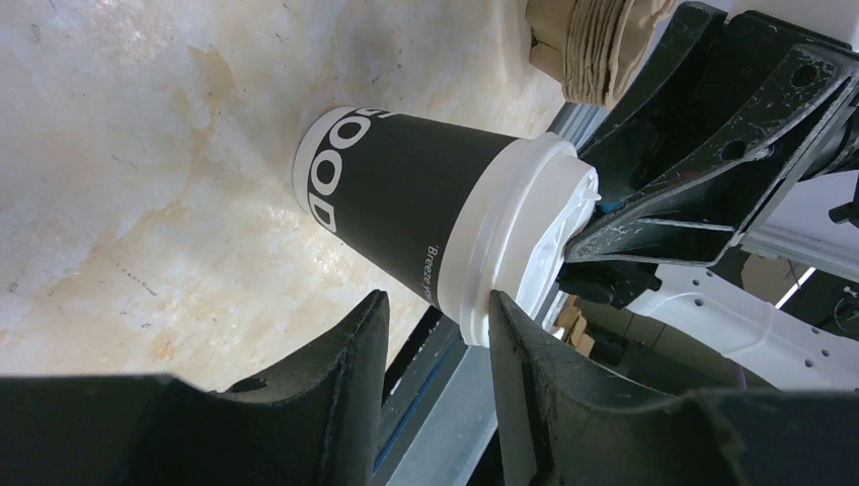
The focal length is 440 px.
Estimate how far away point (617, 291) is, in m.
0.429
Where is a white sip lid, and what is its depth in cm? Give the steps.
Location: (532, 197)
Edge pixels: (461, 330), (565, 141)
Size in pixels = √((565 − 461)² + (330 − 141)²) = 216 px
Actual size ≈ 7.9 cm
Distance from the camera = focal length × actual size / size in pixels = 440 × 7.9 / 216 = 16.1 cm
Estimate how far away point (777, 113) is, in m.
0.164
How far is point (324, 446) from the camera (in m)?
0.063
